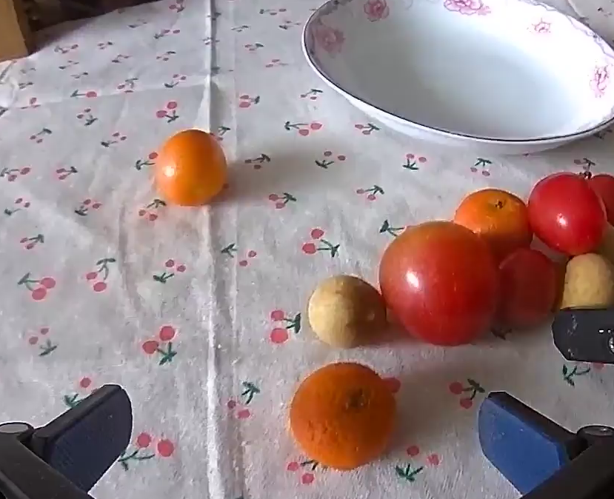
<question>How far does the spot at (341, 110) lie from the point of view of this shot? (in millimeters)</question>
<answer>296 millimeters</answer>
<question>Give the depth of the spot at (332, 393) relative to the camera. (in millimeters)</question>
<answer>157 millimeters</answer>
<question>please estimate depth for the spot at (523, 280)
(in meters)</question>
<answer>0.190 meters</answer>
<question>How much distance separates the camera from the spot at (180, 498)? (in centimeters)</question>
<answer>16.0 centimeters</answer>
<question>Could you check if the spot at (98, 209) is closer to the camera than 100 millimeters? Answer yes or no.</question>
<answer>no</answer>
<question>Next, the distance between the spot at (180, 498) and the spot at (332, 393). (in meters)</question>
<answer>0.061 meters</answer>
